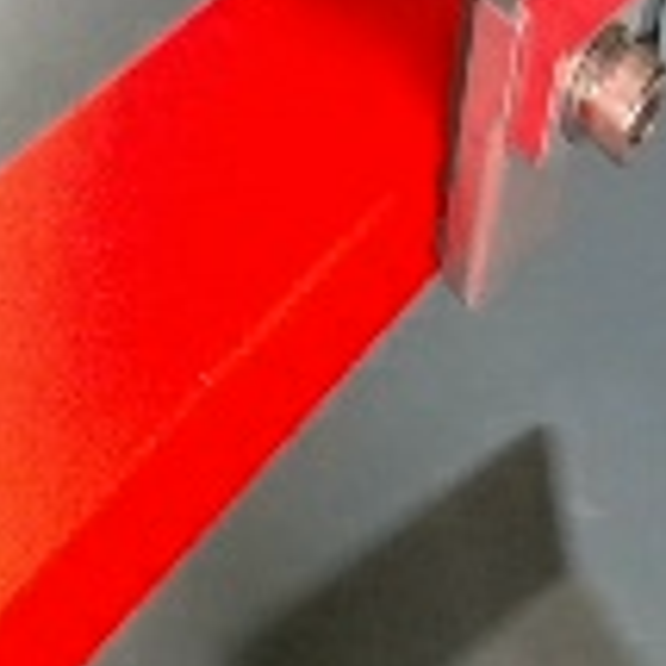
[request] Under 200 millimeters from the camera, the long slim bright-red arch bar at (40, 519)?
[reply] Yes
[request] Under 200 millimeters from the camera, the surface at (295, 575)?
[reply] No
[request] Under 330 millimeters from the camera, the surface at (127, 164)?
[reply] Yes
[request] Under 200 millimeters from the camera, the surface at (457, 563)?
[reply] No
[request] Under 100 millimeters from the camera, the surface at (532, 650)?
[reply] No
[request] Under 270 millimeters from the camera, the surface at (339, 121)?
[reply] Yes
